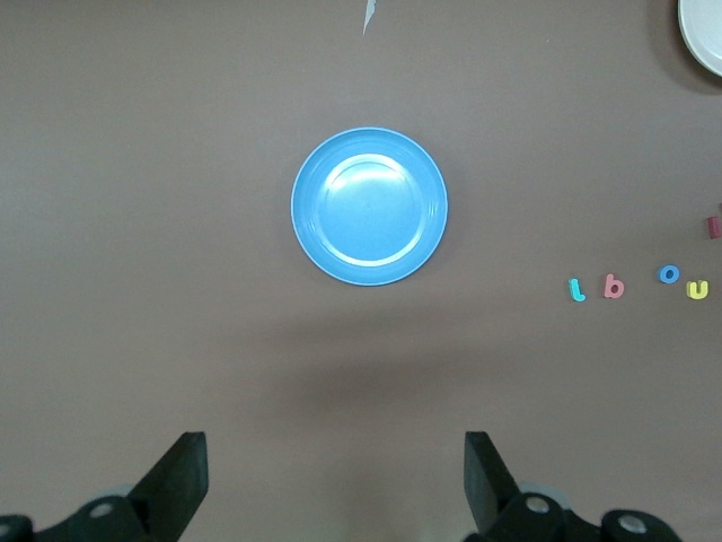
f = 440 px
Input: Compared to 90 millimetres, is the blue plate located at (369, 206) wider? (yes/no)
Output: yes
